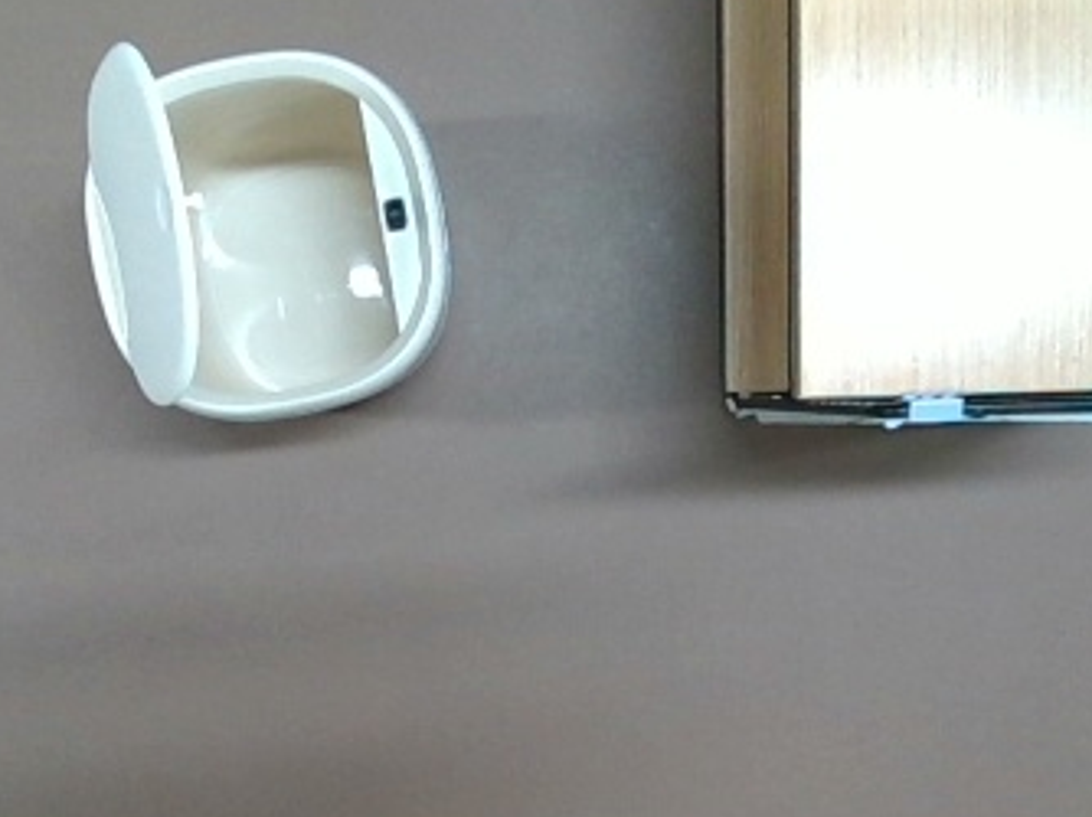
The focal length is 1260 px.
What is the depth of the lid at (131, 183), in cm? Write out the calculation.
True size ≈ 12.0 cm
Endpoints: (109, 52), (168, 403)
Size in the image = √((168 - 109)² + (403 - 52)²) = 356 px
Distance = focal length × true size / size in the image = 1260 × 12.0 / 356 = 42.5 cm
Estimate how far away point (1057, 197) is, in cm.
43.4
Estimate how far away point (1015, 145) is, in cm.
43.2
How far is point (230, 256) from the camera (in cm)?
59.3
